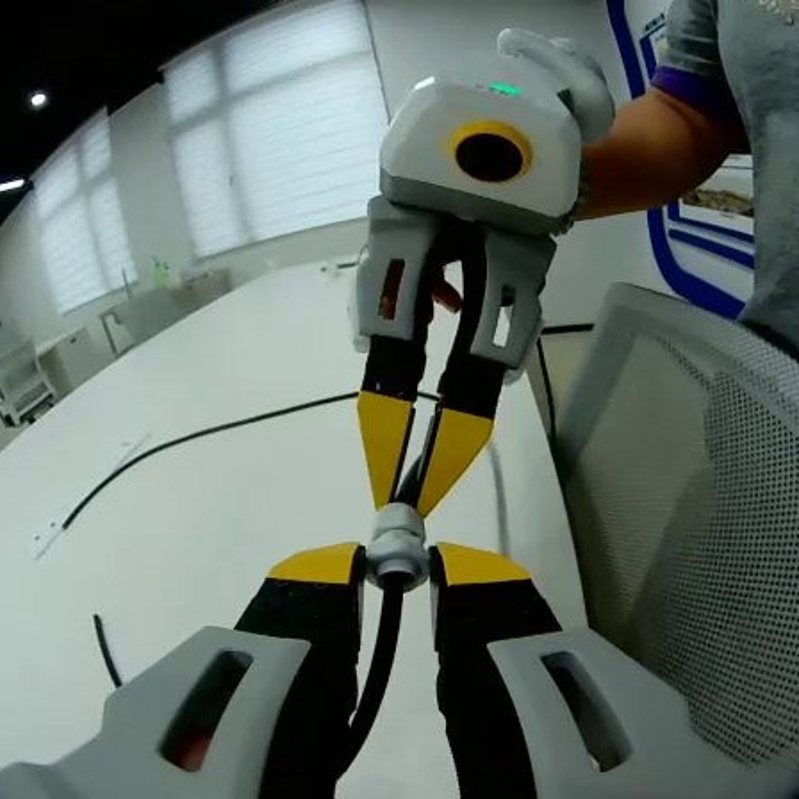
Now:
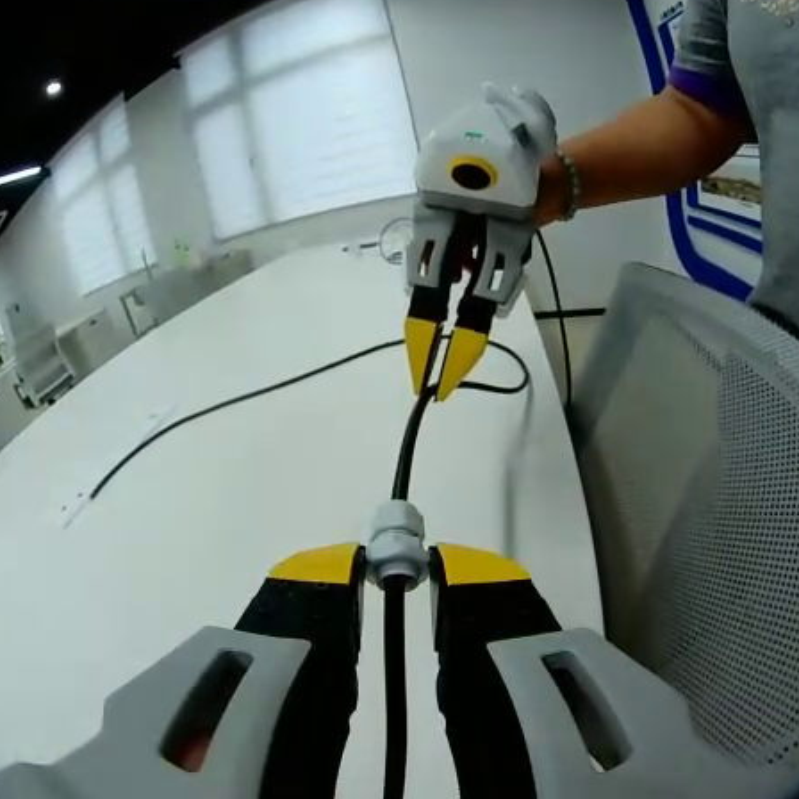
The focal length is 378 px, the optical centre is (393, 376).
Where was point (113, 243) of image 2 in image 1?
[94, 260]
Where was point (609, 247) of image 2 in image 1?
[588, 262]
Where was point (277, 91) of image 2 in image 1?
[258, 108]
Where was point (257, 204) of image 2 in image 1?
[237, 222]
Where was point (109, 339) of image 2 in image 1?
[89, 358]
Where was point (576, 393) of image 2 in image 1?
[561, 426]
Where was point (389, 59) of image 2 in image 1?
[370, 77]
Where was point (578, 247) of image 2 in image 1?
[558, 263]
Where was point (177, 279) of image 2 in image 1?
[157, 298]
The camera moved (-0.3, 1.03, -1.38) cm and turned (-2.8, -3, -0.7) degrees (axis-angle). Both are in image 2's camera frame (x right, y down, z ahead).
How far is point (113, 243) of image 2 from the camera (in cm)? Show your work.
In image 1: (94, 260)
Lens distortion: too large to triangulate
Depth ≈ 308.5 cm
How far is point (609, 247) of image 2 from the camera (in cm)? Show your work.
In image 1: (588, 262)
Lens distortion: too large to triangulate
Depth ≈ 215.0 cm
